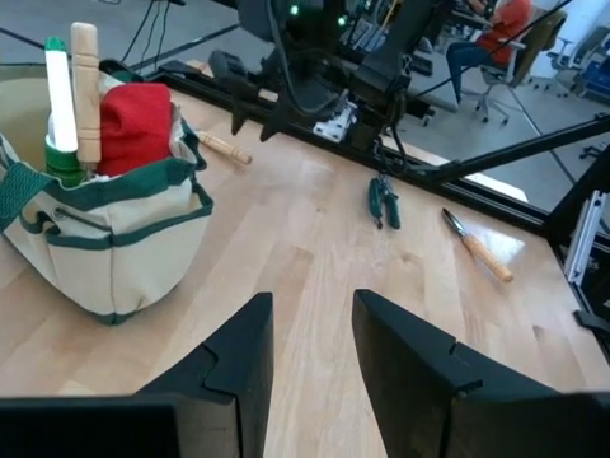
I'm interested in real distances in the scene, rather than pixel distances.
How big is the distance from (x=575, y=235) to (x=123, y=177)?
2.290 feet

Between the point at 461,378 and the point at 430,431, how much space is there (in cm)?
1.1

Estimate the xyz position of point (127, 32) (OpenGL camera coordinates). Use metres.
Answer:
(-1.486, 1.646, -3.328)

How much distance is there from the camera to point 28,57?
2454 mm

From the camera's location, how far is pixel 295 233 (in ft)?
1.660

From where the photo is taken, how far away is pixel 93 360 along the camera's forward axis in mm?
296

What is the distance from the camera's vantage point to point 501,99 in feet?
16.115

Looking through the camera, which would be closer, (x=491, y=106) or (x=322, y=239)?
(x=322, y=239)

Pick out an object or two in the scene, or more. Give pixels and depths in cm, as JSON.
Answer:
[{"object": "beige gardening bag", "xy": [90, 218], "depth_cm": 24.8}, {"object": "green-white bottle", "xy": [56, 108], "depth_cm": 26.9}, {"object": "wooden handle", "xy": [85, 70], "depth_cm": 26.8}, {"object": "red glove", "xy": [136, 121], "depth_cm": 30.1}]

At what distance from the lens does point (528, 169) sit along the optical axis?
11.680 feet

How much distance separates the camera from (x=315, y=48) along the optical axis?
46.7 centimetres

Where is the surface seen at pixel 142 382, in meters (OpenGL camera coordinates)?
(-0.122, -0.115, -0.297)

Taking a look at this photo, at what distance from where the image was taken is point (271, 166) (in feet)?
2.019

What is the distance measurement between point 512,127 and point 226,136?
4.430m

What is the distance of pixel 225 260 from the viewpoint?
42.8cm

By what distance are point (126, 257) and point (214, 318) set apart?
4.56 inches

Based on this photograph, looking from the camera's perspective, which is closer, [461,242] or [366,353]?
[366,353]

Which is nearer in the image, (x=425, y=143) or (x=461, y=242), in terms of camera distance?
(x=461, y=242)
